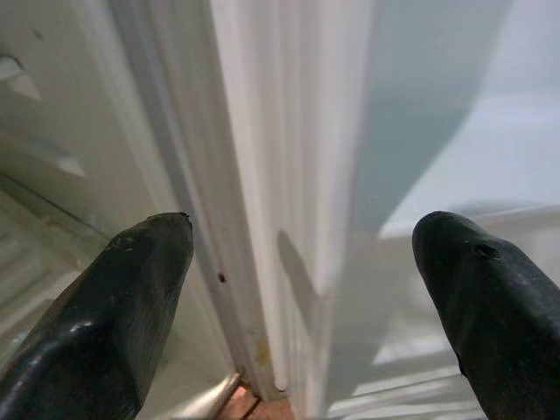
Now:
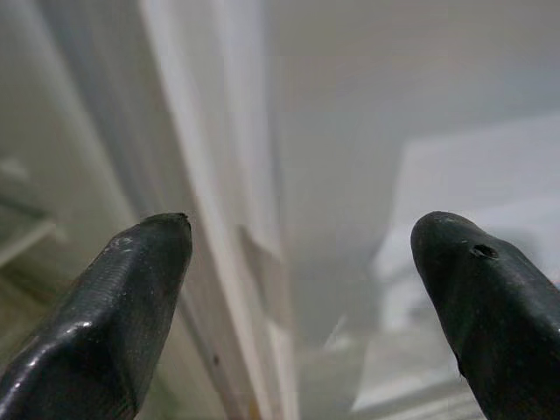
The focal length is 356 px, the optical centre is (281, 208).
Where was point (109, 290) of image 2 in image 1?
on the gripper
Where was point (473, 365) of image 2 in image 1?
on the gripper
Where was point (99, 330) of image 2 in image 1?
on the gripper
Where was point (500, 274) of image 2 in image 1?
on the gripper
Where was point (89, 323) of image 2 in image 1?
on the gripper
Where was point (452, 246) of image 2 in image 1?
on the gripper
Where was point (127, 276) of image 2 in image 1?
on the gripper
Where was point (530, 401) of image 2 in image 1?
on the gripper
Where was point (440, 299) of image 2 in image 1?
on the gripper
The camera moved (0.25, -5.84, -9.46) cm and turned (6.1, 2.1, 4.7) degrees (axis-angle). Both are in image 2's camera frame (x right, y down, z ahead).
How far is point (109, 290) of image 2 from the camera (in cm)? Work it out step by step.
Match in image 1: it moves with the camera, so can't triangulate
Estimated depth ≈ 6.1 cm
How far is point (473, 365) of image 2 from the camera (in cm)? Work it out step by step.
Match in image 1: it moves with the camera, so can't triangulate
Estimated depth ≈ 7.3 cm
